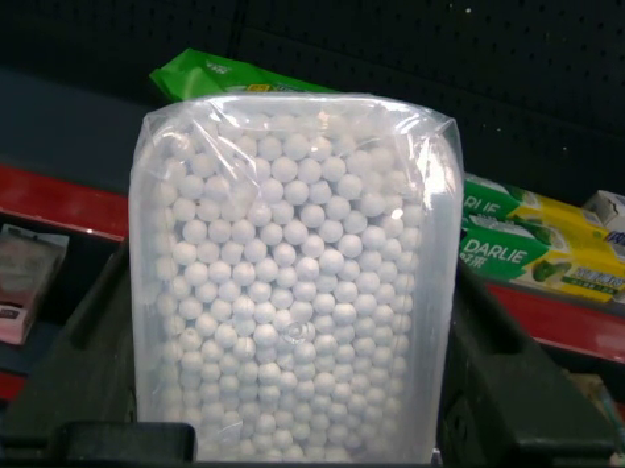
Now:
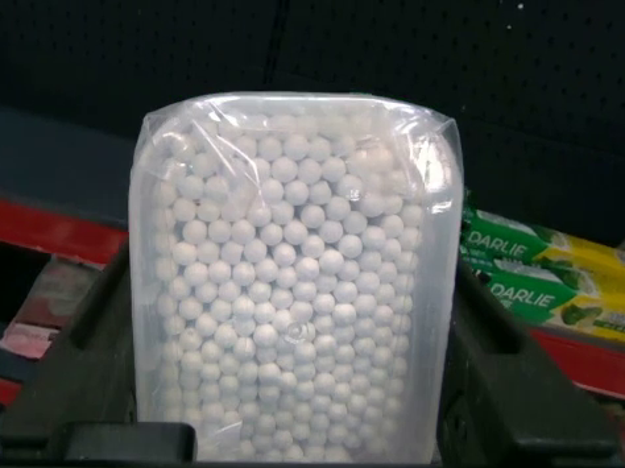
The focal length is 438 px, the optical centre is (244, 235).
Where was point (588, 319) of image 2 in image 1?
[557, 275]
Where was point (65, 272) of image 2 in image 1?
[18, 245]
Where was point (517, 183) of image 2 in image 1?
[484, 150]
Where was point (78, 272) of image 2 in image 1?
[32, 245]
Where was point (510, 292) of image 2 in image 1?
[485, 247]
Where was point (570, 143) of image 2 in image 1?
[536, 108]
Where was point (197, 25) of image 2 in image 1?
out of view
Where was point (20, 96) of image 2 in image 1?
out of view
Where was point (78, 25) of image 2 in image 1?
out of view
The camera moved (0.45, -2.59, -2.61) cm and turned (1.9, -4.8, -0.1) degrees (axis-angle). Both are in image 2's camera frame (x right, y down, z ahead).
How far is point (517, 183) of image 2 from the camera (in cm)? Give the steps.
Same point in image 1: (484, 150)
Lens distortion: small
Without the rotation = (484, 150) rotated by (-1.9, 4.8, 0.1) degrees = (533, 161)
Shift in y = 161 - 183 = -22 px
Pixels from centre = 161 - 235 = -74 px
Depth = (focal length · move down - pixels from centre · move ahead) / shift = (438 · (-2.59) - (-74) · (-2.61)) / (-22) = (-1134.42 - 193.14) / (-22) = -1327.56 / (-22) = 60.3 cm
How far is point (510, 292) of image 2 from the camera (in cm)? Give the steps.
Same point in image 1: (485, 247)
Lens distortion: small
Without the rotation = (485, 247) rotated by (-1.9, 4.8, 0.1) degrees = (536, 263)
Shift in y = 263 - 292 = -29 px
Pixels from centre = 263 - 235 = 28 px
Depth = (focal length · move down - pixels from centre · move ahead) / shift = (438 · (-2.59) - 28 · (-2.61)) / (-29) = (-1134.42 - (-73.08)) / (-29) = -1061.34 / (-29) = 36.6 cm
